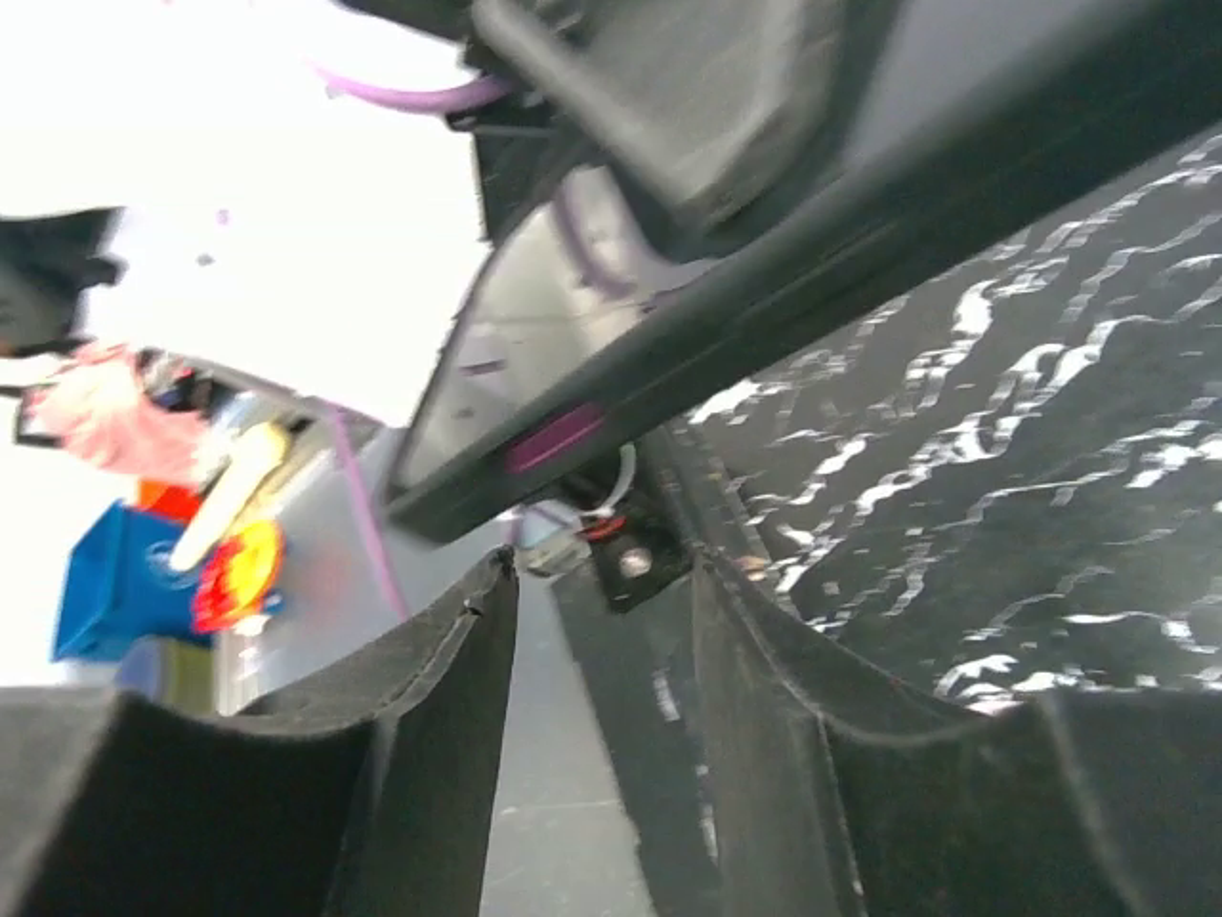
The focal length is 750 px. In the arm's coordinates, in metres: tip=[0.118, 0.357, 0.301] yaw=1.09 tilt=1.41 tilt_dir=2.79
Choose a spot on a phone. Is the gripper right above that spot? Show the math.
Phone: pixel (999, 109)
Spot straight below the gripper: (604, 565)
Error right in the image ~ 0.088 m
Error up in the image ~ -0.011 m (measured in the arm's xy plane; from this camera angle, the point appears above the landing spot)
Image right, in the arm's axes = (cos(yaw), sin(yaw)) = (cos(1.09), sin(1.09)) = (0.462, 0.887)
Image up, in the arm's axes = (-sin(yaw), cos(yaw)) = (-0.887, 0.462)
Move = error right * image right + error up * image up = 0.088 * (0.462, 0.887) + (-0.011) * (-0.887, 0.462) = (0.050, 0.073) m
Goal = tip + move = (0.118, 0.357) + (0.050, 0.073) = (0.168, 0.430) m
Distance to move = sqrt(0.050**2 + 0.073**2) = 0.088 m
Lined up (within 0.02 m)? 0.088 >= 0.02, so no
